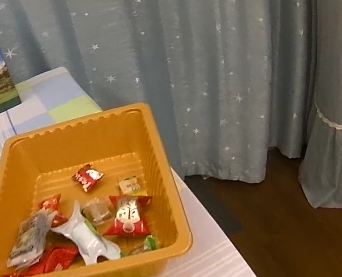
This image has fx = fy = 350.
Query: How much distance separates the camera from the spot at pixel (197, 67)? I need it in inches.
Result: 48.5 in.
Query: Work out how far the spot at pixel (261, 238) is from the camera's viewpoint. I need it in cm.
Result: 127.3 cm.
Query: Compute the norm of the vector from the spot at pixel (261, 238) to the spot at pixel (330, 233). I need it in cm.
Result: 29.9 cm.
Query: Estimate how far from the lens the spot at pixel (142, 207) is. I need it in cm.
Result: 40.7 cm.
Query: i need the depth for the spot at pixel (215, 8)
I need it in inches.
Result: 43.2 in.
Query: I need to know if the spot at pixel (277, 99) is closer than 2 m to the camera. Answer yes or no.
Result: Yes.
